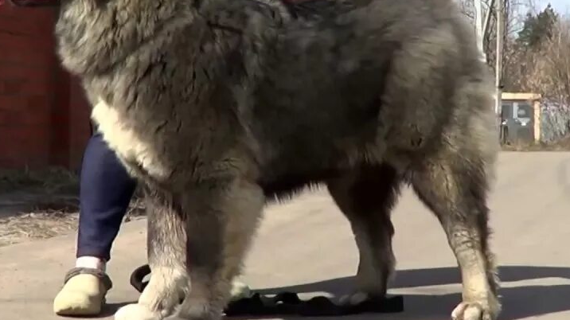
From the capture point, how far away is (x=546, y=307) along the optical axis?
4638mm

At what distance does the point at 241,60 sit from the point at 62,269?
6.64 feet

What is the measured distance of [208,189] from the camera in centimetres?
386

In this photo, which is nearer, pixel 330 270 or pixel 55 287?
pixel 55 287

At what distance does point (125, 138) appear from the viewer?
153 inches

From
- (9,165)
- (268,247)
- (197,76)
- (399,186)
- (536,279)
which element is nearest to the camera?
(197,76)

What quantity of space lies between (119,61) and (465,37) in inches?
59.6

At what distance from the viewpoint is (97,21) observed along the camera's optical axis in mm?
3932

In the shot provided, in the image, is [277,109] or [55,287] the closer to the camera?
[277,109]

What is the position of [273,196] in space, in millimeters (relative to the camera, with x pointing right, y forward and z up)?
(-49, 4254, -152)

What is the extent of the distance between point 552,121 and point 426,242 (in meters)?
54.8

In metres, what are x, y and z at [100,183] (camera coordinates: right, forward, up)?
(-0.82, 4.48, -0.10)

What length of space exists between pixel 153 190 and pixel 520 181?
975 centimetres

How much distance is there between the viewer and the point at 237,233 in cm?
390

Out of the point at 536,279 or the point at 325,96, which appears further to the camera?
the point at 536,279

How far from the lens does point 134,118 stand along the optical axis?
12.7ft

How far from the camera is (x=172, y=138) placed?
3.83 meters

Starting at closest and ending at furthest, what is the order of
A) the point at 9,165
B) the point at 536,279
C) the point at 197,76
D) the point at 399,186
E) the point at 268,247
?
the point at 197,76, the point at 399,186, the point at 536,279, the point at 268,247, the point at 9,165

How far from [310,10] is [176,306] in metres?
1.37

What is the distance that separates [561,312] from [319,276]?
4.93ft

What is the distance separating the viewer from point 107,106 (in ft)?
13.0

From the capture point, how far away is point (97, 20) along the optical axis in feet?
12.9

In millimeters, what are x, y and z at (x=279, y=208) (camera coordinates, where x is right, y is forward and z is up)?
(-46, 8875, -428)
